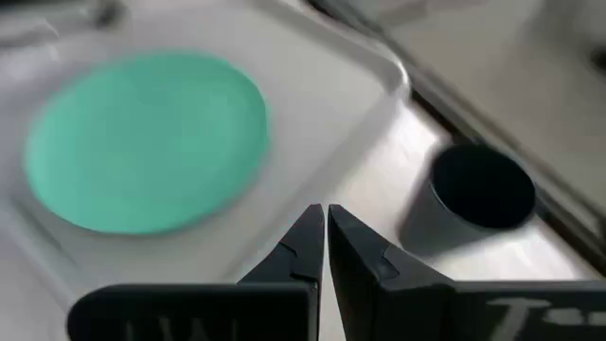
- pixel x=173, y=18 camera distance (cm): 45.6
- distance camera to pixel x=566, y=68 (cm): 181.3
- pixel x=415, y=237 camera range (cm): 27.0
- deeper of pixel x=263, y=233 and pixel x=333, y=37: pixel x=333, y=37
- distance from camera to pixel x=57, y=27 (cm): 43.0
- pixel x=209, y=96 z distance from camera (cm): 37.5
- 3D dist pixel x=263, y=233 to pixel x=415, y=237 (cm): 13.7
- pixel x=566, y=68 to pixel x=209, y=96 dist (cm): 227.4
